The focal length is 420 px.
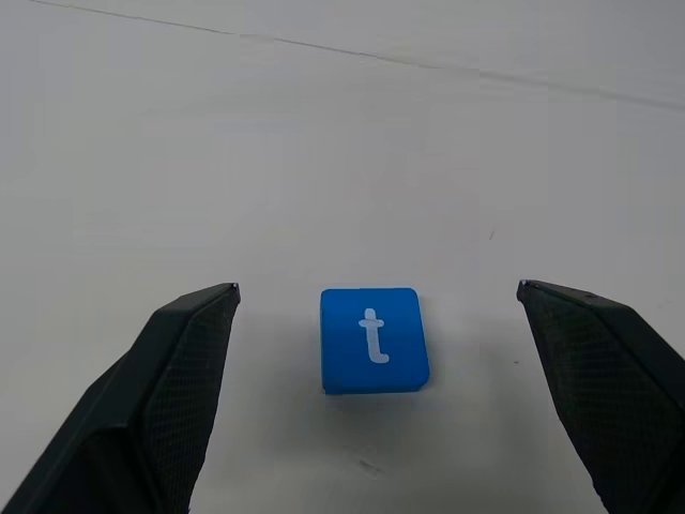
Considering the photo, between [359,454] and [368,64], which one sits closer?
[359,454]

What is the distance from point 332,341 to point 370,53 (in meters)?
0.184

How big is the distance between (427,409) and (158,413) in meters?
0.089

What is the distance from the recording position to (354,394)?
13.0cm

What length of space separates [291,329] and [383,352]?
0.031m

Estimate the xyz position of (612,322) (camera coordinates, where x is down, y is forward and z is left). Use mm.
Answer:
(11, 71, -47)

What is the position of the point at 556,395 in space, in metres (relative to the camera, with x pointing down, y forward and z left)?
(0.029, 0.088, -0.046)

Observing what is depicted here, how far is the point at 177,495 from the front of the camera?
6.7 centimetres

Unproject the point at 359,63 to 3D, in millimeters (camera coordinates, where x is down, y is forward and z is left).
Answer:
(-108, 235, -12)

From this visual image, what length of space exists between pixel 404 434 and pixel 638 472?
0.069 metres

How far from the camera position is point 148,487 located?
6.0 cm

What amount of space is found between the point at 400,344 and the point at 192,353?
0.246 feet

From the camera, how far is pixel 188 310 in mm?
76

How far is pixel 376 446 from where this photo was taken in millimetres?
122

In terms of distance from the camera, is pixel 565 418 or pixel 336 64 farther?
pixel 336 64

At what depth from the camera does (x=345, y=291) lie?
0.458 ft

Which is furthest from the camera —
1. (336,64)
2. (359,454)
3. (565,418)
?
(336,64)

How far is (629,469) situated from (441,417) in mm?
65

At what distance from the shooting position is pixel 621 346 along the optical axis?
2.66 inches

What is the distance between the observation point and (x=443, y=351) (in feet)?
0.453

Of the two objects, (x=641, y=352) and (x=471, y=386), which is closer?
(x=641, y=352)

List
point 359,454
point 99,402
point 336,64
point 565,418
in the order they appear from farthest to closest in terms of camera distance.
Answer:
point 336,64
point 359,454
point 565,418
point 99,402

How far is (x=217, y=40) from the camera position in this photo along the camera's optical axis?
0.763ft
